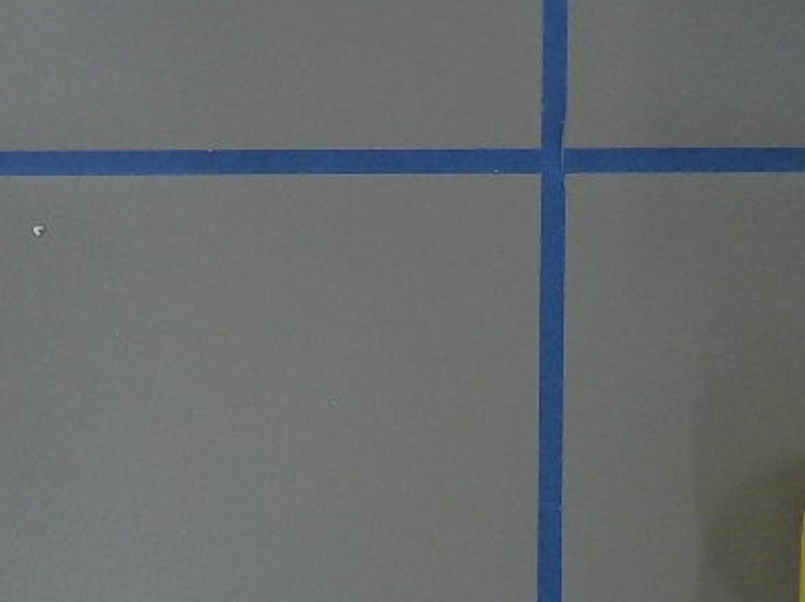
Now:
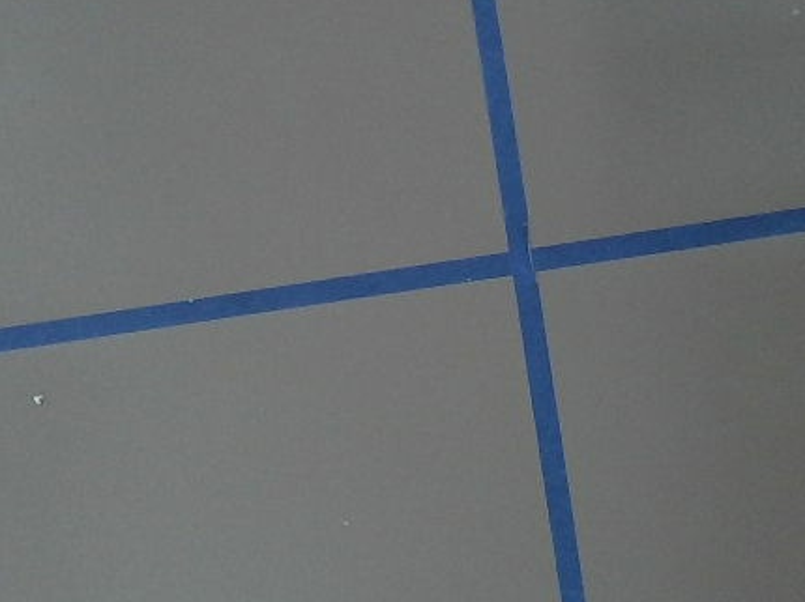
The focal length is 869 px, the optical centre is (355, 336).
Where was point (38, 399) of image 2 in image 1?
[37, 229]
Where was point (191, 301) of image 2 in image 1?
[210, 152]
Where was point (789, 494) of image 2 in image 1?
[781, 434]
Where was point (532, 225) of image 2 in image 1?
[568, 124]
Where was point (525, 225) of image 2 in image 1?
[561, 123]
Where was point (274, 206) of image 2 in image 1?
[308, 66]
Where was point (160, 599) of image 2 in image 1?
[133, 452]
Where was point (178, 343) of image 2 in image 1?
[190, 193]
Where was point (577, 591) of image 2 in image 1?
[556, 502]
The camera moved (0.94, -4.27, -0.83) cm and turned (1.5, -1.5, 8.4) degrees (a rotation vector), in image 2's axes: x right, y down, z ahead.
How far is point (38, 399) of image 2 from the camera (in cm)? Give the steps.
Same point in image 1: (37, 229)
Lens distortion: small
Without the rotation = (37, 229) rotated by (-1.5, 1.5, -8.4) degrees = (53, 298)
Parallax in y = 298 − 399 = -101 px
Pixels from centre = 298 − 336 = -38 px
Depth = (focal length × move down − pixels from centre × move ahead) / parallax = (869 × (-4.27) − (-38) × (-0.83)) / (-101) = (-3710.63 − 31.54) / (-101) = -3742.17 / (-101) = 37.1 cm
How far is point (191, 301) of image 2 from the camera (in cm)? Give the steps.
Same point in image 1: (210, 152)
Lens distortion: small
Without the rotation = (210, 152) rotated by (-1.5, 1.5, -8.4) degrees = (210, 198)
Parallax in y = 198 − 301 = -103 px
Pixels from centre = 198 − 336 = -138 px
Depth = (focal length × move down − pixels from centre × move ahead) / parallax = (869 × (-4.27) − (-138) × (-0.83)) / (-103) = (-3710.63 − 114.54) / (-103) = -3825.17 / (-103) = 37.1 cm
